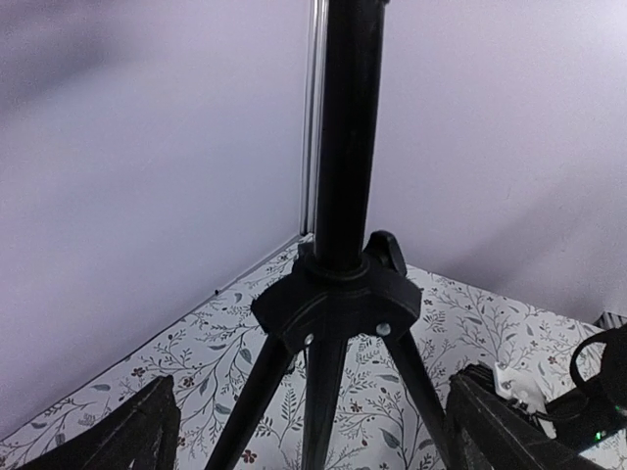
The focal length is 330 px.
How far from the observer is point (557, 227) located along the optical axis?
529mm

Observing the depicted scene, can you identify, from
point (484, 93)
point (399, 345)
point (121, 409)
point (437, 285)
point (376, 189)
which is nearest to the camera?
point (121, 409)

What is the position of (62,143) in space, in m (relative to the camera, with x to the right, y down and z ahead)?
(-0.267, -0.094, 0.282)

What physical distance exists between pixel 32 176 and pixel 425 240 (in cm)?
68.9

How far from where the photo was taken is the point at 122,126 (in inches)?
13.52

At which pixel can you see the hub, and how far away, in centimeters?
[338, 304], 10.3 centimeters

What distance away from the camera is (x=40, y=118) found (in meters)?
0.251

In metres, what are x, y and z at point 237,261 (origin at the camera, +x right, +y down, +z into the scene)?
(-0.137, 0.059, 0.617)

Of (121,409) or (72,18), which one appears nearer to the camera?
(121,409)

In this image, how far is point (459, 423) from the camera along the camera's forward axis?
0.266 feet

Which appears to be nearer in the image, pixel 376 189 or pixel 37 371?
pixel 37 371

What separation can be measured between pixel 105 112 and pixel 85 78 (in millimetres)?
47

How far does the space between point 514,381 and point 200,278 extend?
480 mm

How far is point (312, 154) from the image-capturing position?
726mm

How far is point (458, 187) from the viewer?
2.002 feet

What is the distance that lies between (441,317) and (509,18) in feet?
1.798

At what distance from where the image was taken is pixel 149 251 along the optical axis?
0.429m

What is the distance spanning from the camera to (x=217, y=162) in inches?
19.78
